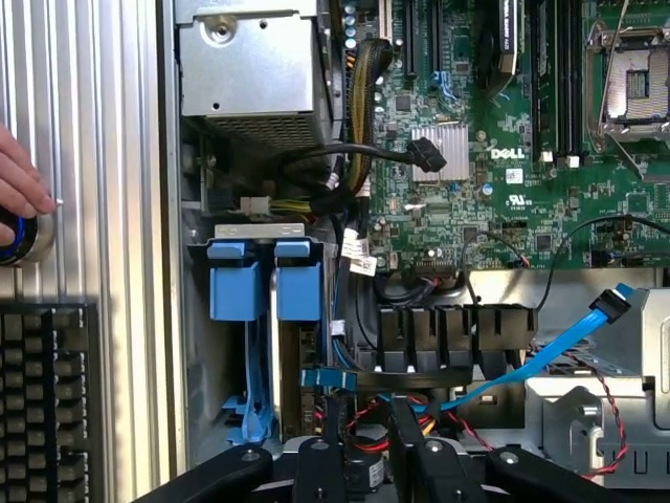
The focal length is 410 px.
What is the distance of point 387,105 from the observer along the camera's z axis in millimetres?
335

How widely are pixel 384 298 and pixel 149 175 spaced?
0.777 feet

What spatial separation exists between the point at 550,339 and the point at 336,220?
20.4 centimetres

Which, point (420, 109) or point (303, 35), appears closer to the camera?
point (303, 35)

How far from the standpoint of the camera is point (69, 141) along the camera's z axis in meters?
0.373

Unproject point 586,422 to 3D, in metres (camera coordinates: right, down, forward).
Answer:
(0.126, 0.083, 0.203)

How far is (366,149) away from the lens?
0.806 feet

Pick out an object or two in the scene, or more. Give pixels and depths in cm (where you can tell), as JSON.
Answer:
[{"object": "button", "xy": [24, 232], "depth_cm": 34.9}, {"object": "keyboard", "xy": [48, 398], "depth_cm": 34.1}, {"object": "blue cable", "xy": [544, 351]}, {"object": "disk", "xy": [369, 469], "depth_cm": 21.8}]

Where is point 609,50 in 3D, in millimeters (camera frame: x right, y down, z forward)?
(217, -162, 321)

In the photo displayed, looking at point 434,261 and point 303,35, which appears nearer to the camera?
point 303,35

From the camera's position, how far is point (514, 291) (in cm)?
35.1

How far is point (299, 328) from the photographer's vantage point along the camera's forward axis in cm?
20.8

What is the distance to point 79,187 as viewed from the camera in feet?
1.225

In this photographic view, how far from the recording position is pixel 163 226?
192 mm

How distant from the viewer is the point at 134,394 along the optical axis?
375mm

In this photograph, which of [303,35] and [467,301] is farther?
[467,301]

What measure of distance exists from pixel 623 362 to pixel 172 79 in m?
0.314

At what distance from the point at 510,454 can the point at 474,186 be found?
0.890 ft
